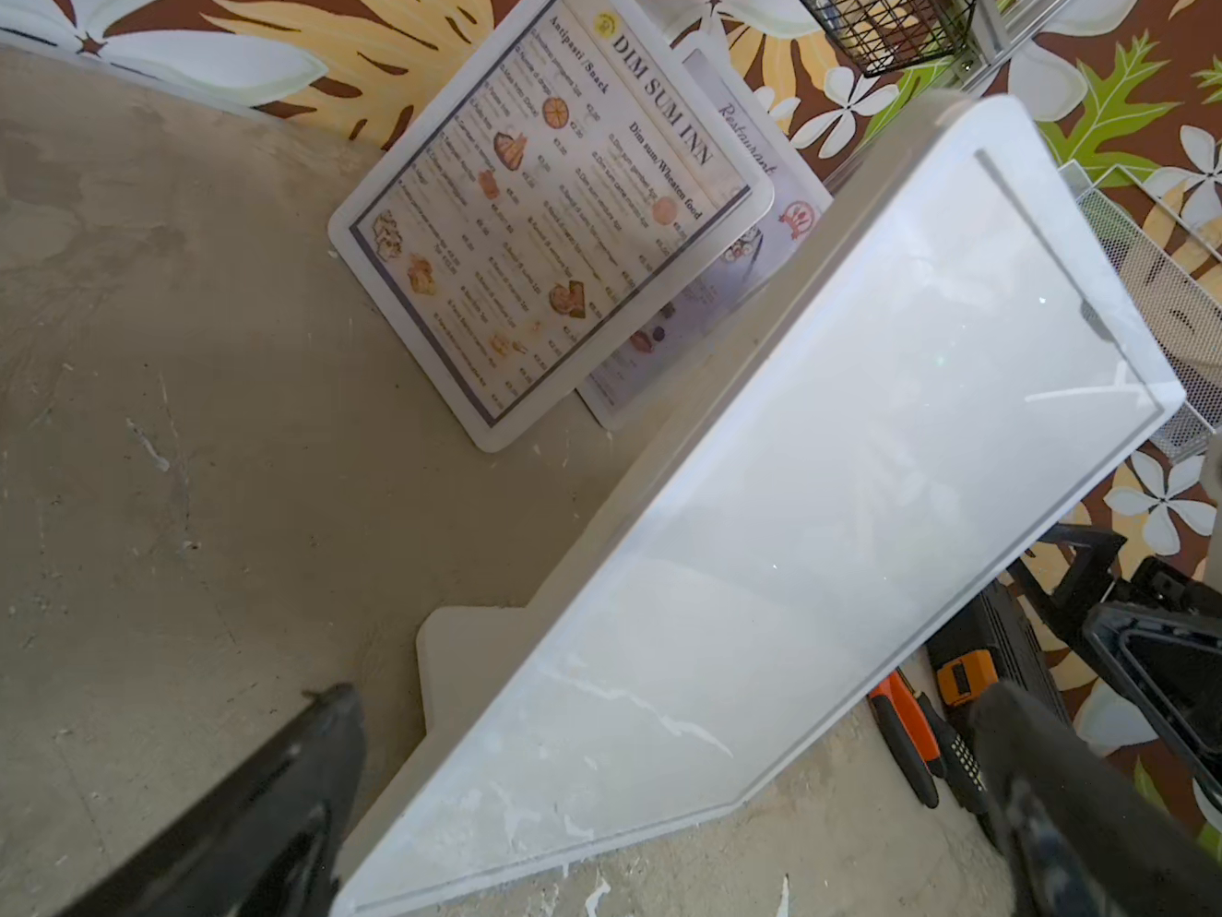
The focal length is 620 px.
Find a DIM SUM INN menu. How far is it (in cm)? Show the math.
Location: (571, 183)
Opposite edges: (394, 328), (682, 67)
Size in pixels = √((682 - 394)² + (328 - 67)²) = 389 px
Physical size ≈ 21.7 cm
Depth = focal length · physical size / size in pixels = 620 · 21.7 / 389 = 34.6 cm
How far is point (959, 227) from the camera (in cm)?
12.7
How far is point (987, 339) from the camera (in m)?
0.16
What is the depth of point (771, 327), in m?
0.12
